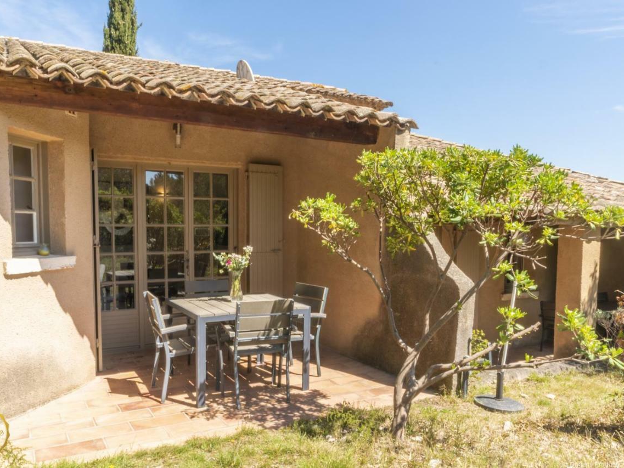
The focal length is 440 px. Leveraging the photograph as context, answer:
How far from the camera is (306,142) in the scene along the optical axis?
261 inches

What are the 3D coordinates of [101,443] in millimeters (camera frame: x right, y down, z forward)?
(-1654, 1646, 3394)

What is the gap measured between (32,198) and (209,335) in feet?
7.62

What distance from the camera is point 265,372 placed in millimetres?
5339

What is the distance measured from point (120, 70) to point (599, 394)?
20.2 ft

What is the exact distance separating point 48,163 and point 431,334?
13.3ft

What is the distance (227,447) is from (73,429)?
4.57 feet

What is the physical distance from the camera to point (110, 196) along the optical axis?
19.6 ft

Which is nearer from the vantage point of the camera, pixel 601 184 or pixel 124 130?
pixel 124 130

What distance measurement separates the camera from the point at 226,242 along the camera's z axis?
6869 millimetres

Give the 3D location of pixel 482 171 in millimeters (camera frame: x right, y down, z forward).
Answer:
(1221, -448, 3140)

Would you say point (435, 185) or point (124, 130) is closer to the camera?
point (435, 185)

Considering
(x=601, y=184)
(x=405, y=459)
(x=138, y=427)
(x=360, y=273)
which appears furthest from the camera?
(x=601, y=184)

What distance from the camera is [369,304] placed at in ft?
18.4

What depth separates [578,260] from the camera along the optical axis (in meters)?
6.29

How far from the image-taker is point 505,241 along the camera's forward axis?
11.5ft

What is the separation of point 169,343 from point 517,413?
355 cm

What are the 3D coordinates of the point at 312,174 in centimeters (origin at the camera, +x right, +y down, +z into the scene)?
(0, -88, 650)

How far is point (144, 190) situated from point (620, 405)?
6.24 m

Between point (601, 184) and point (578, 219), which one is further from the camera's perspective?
point (601, 184)

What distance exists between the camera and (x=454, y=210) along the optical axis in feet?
10.0

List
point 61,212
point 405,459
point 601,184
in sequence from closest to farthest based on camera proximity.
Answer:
point 405,459, point 61,212, point 601,184

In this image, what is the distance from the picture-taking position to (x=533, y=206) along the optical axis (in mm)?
3275
